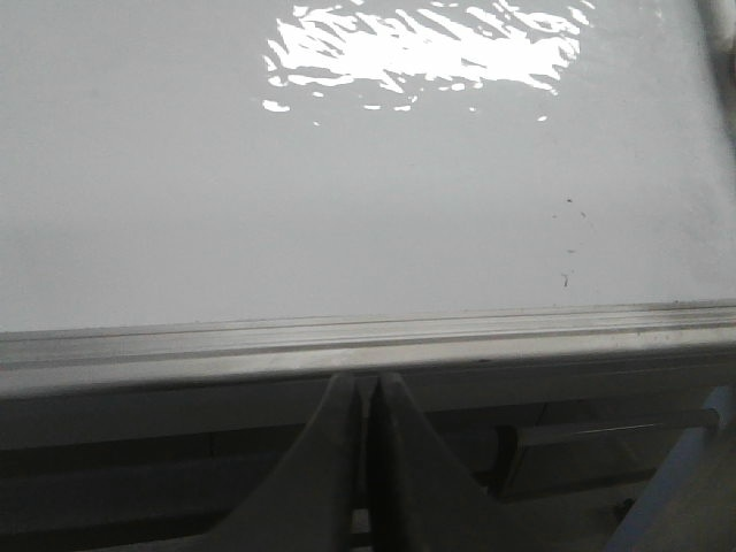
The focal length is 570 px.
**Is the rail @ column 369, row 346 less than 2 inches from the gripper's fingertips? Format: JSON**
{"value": false}

